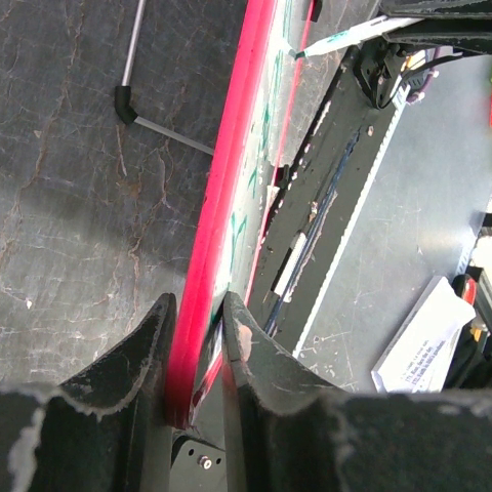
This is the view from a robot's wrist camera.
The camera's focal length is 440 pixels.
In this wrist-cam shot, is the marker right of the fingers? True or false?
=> True.
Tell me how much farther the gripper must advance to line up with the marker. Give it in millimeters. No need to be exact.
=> 182
